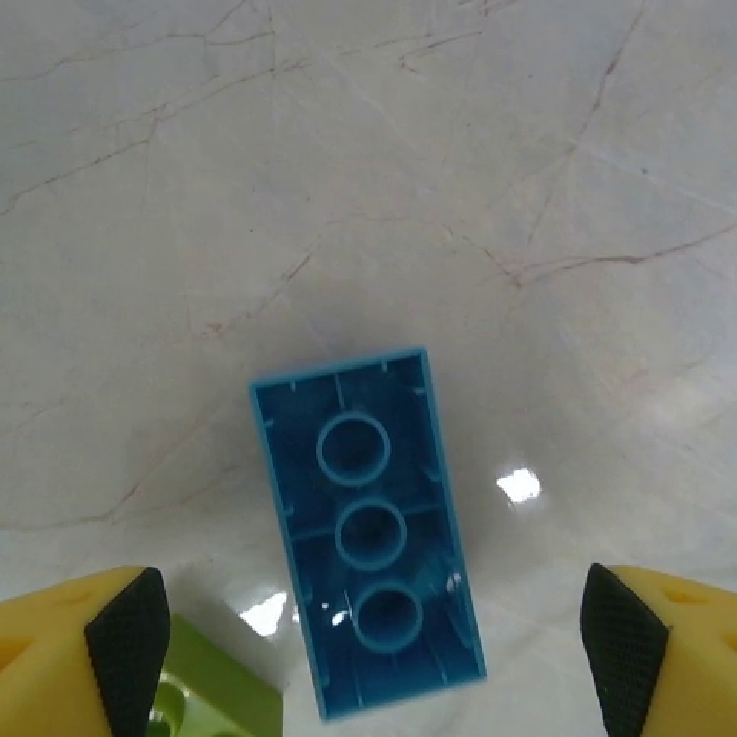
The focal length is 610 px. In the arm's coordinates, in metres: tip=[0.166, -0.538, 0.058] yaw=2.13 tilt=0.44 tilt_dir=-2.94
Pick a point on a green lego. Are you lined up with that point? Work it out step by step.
Green lego: pixel (206, 697)
Where the gripper would land: (359, 561)
Gap right in the picture ≈ -0.028 m
Gap up in the picture ≈ -0.026 m
Picture right, in the arm's axes = (cos(yaw), sin(yaw)) = (cos(2.13), sin(2.13)) = (-0.531, 0.848)
Picture up, in the arm's axes = (-sin(yaw), cos(yaw)) = (-0.848, -0.531)
Move = gap right × picture right + gap up × picture up = -0.028 × (-0.531, 0.848) + (-0.026) × (-0.848, -0.531) = (0.037, -0.010) m
Goal = tip + move = (0.166, -0.538) + (0.037, -0.010) = (0.203, -0.548) m
Length of the move = √(0.037² + (-0.010)²) = 0.038 m
Lined up (within 0.02 m)? 0.038 ≥ 0.02, so no
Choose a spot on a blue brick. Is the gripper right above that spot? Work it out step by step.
Blue brick: pixel (353, 452)
Where the gripper would land: (359, 561)
Gap right in the picture ≈ -0.001 m
Gap up in the picture ≈ 0.019 m
Picture right, in the arm's axes = (cos(yaw), sin(yaw)) = (cos(2.13), sin(2.13)) = (-0.531, 0.848)
Picture up, in the arm's axes = (-sin(yaw), cos(yaw)) = (-0.848, -0.531)
Move = gap right × picture right + gap up × picture up = -0.001 × (-0.531, 0.848) + 0.019 × (-0.848, -0.531) = (-0.016, -0.011) m
Goal = tip + move = (0.166, -0.538) + (-0.016, -0.011) = (0.150, -0.549) m
Length of the move = √((-0.016)² + (-0.011)²) = 0.019 m
Lined up (within 0.02 m)? 0.019 < 0.02, so yes
